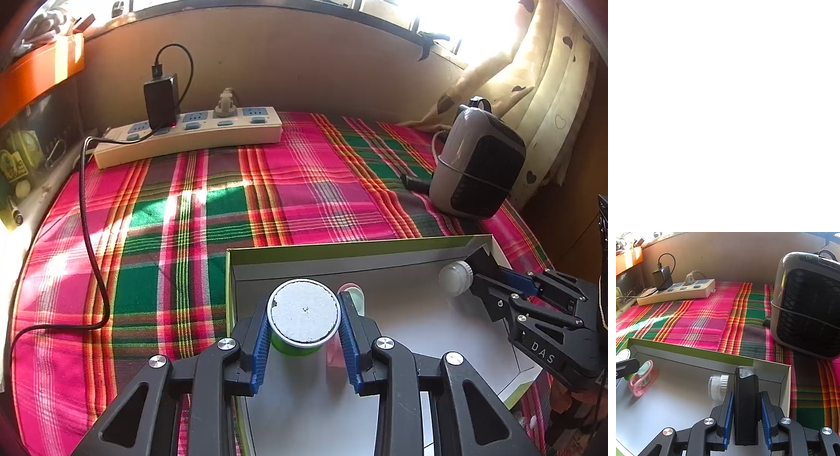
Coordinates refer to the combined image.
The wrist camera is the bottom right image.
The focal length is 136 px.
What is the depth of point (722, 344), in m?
0.20
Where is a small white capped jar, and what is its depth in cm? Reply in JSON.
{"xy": [719, 386], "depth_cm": 12.3}
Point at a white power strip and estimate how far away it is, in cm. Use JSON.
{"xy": [676, 292], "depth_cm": 28.4}
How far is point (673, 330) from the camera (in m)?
0.22
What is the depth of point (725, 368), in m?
0.15
